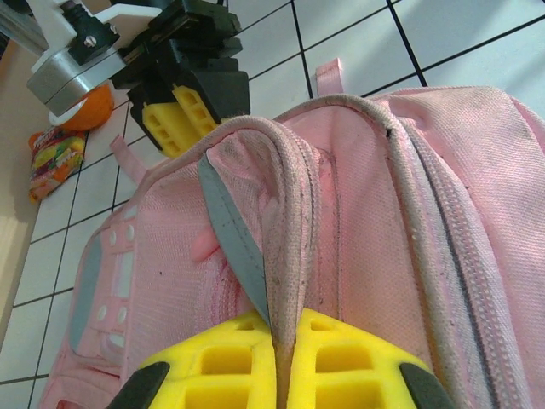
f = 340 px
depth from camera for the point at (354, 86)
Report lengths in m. The point at (354, 86) sits about 0.326 m away.
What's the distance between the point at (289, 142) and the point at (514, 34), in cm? They're about 27.4 cm apart.
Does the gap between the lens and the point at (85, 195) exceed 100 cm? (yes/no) No.
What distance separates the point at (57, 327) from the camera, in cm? 41.8 cm.
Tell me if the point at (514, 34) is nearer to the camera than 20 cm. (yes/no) No.
